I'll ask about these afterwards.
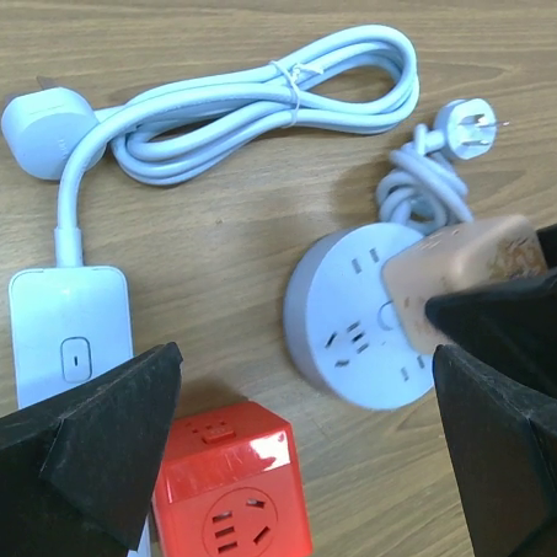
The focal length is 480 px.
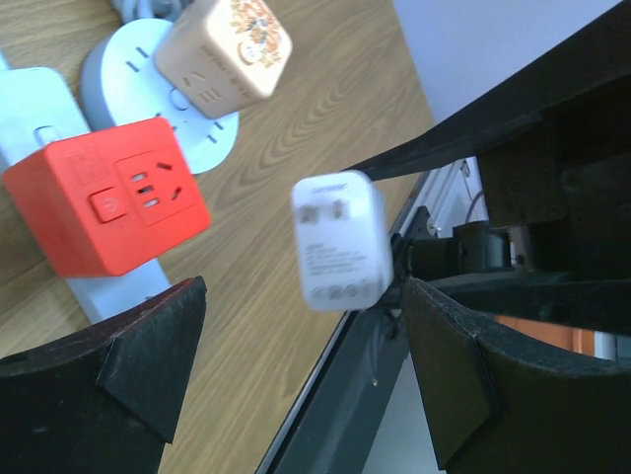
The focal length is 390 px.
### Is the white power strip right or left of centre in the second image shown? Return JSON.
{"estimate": "left"}

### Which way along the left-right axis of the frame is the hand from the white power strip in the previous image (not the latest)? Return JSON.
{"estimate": "right"}

